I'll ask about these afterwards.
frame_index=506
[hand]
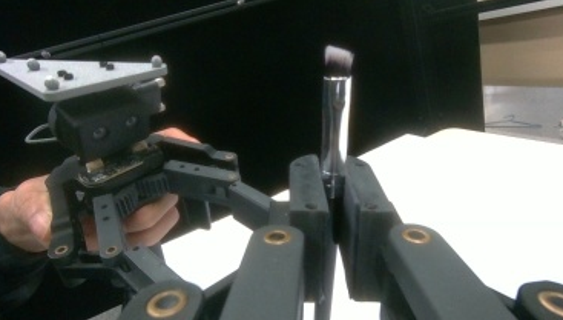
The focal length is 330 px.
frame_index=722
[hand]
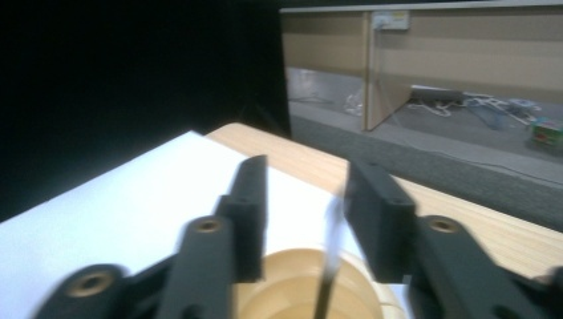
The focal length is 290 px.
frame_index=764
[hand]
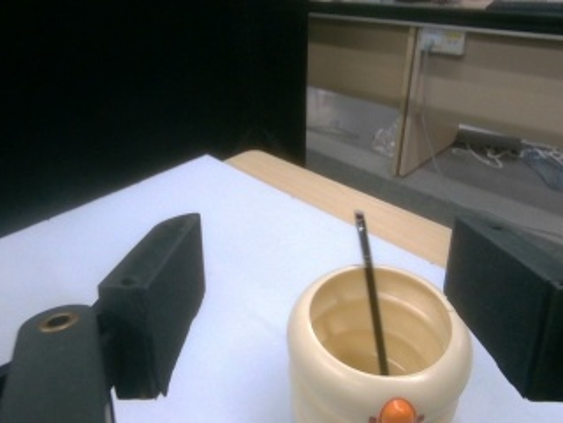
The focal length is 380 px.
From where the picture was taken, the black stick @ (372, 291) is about 9.9 inches away.
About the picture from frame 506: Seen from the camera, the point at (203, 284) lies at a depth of 14.8 inches.
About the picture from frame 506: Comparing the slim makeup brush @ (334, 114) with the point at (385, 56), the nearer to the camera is the slim makeup brush @ (334, 114).
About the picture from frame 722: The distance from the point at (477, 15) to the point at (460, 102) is 36.1 inches.
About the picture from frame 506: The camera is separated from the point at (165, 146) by 9.0 inches.
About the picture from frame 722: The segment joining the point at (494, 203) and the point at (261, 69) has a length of 50.4 inches.
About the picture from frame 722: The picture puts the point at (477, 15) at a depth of 46.8 inches.
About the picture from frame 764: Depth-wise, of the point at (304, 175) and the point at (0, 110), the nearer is the point at (304, 175).
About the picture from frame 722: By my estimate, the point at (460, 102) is 77.8 inches from the camera.
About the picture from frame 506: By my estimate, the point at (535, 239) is 11.3 inches from the camera.
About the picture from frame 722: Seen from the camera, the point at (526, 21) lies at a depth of 43.9 inches.
